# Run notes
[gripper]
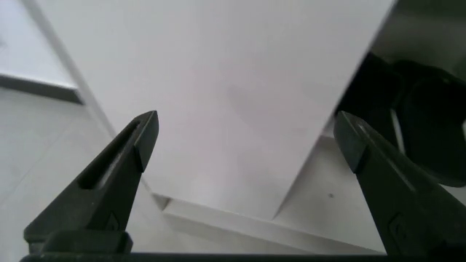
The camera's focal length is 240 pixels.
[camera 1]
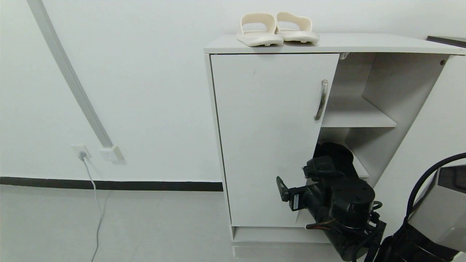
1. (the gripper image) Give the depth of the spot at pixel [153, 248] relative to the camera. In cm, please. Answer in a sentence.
It's 51.2 cm away.
